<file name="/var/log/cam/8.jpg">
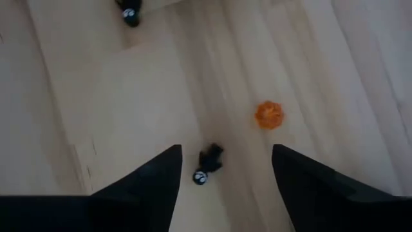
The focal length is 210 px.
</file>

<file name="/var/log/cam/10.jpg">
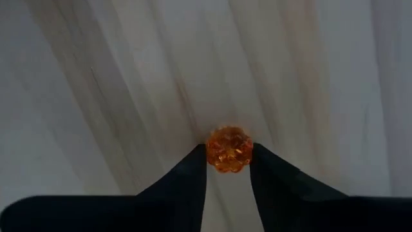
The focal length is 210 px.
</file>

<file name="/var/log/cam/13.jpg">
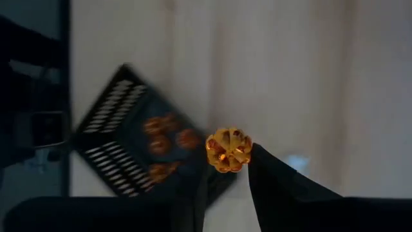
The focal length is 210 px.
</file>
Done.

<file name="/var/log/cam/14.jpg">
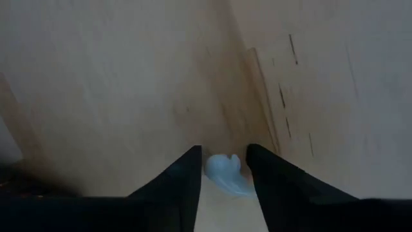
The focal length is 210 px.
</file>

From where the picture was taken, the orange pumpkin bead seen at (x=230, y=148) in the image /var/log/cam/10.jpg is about 9.6 cm away.
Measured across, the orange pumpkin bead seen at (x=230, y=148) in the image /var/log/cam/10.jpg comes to 2.1 cm.
